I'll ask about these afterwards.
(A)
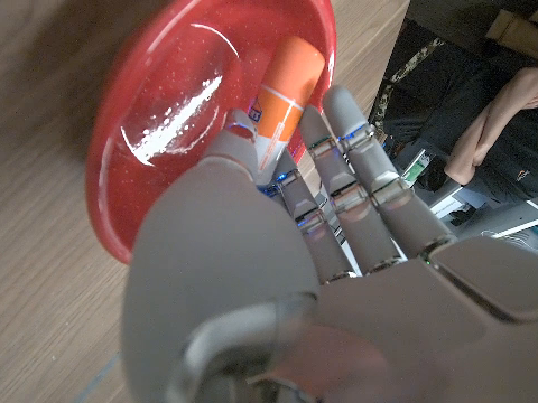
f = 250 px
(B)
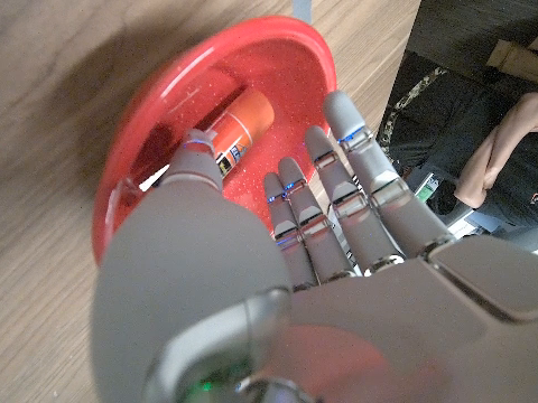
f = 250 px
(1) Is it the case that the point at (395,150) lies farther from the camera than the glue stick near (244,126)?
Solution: Yes
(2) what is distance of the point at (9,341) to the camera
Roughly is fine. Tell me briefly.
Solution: About 15 cm from the camera.
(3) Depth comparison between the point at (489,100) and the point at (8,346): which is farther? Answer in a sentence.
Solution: The point at (489,100), it's more distant.
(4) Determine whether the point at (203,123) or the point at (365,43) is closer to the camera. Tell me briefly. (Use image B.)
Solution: Closer: the point at (203,123)
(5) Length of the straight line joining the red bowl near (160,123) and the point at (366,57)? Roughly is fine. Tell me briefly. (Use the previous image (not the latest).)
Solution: Around 30 cm.
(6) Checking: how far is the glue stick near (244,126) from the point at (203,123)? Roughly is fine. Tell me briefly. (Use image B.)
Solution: 3 cm
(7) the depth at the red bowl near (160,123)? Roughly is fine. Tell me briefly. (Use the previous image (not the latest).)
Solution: Roughly 16 cm.
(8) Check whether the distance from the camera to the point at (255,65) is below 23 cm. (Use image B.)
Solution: Yes
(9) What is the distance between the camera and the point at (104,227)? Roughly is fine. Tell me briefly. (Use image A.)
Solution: 10 cm, roughly.
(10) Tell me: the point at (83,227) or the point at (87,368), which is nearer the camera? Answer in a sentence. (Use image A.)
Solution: The point at (83,227) is in front.
